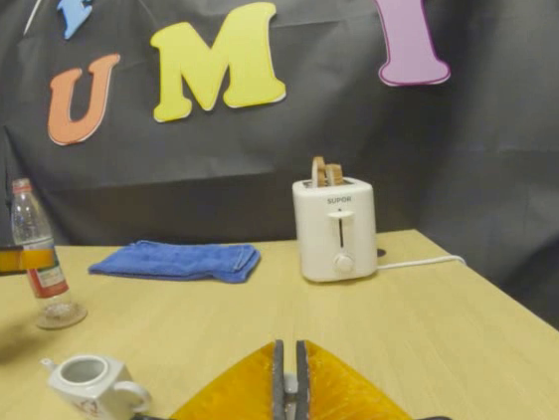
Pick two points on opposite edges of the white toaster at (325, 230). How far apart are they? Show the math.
True size ≈ 12.1 cm
Opposite edges: (297, 232), (375, 227)
Size in the image = √((375 - 297)² + (232 - 227)²) = 78 px
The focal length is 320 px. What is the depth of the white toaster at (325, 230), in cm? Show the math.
Distance from the camera = focal length × true size / size in the image = 320 × 12.1 / 78 = 49.6 cm
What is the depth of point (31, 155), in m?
0.79
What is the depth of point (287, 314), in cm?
39.4
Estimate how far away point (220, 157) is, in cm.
72.1
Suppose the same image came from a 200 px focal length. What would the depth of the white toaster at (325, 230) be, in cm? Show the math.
Distance from the camera = focal length × true size / size in the image = 200 × 12.1 / 78 = 31.0 cm
